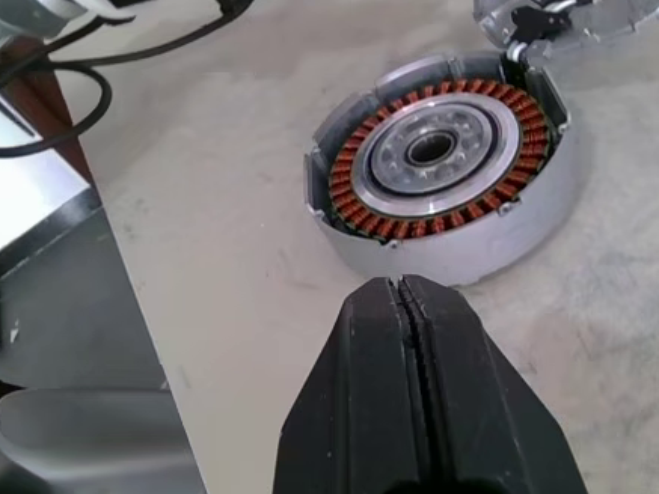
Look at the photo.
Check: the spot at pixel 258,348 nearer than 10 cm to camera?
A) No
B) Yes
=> A
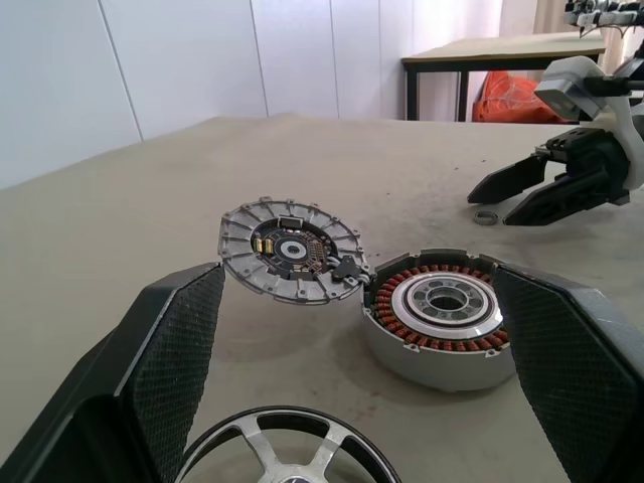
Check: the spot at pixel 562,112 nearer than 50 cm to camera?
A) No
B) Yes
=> B
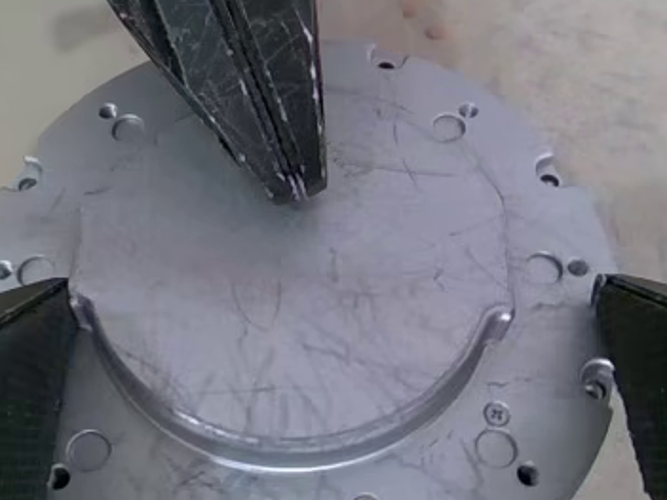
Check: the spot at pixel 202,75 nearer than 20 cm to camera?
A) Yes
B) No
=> A
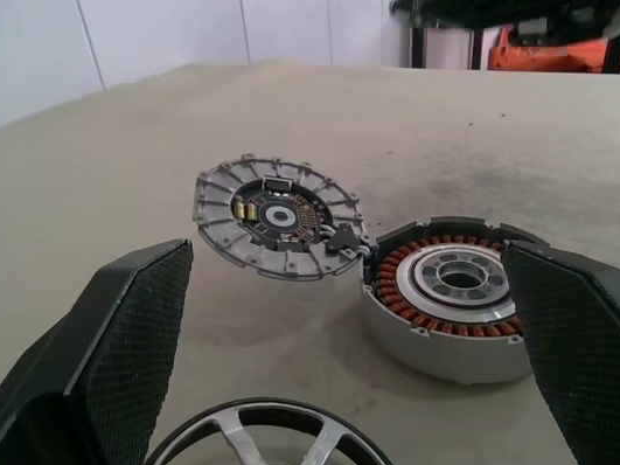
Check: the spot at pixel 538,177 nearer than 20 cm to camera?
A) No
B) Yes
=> A
